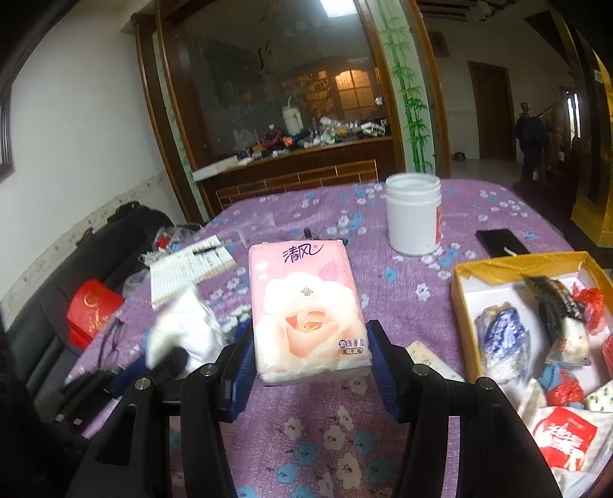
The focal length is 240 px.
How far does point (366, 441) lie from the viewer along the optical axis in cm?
14.3

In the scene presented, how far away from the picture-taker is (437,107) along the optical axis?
842mm

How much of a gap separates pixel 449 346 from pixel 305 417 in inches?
5.93

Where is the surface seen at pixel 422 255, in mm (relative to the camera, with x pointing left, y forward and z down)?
(-163, 324, -12)

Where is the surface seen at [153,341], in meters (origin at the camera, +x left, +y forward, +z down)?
(0.104, 0.123, 0.051)

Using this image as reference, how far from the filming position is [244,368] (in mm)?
81

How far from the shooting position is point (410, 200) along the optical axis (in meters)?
0.286

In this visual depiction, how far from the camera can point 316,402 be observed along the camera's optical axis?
0.183 meters

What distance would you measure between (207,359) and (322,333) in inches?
3.28

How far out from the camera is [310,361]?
0.094 meters

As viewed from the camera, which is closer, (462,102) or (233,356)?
(233,356)

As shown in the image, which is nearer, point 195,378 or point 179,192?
point 195,378

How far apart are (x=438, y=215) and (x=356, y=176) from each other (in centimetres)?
90.9

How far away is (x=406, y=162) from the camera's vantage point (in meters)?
1.161

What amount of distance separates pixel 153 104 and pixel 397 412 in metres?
1.916

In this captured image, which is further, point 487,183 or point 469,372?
point 487,183

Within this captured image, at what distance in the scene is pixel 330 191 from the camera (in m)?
0.617

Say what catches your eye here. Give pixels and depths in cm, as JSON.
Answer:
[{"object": "yellow cardboard box", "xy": [464, 306], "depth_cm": 17.6}, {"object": "white cloth", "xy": [184, 329], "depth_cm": 13.1}]
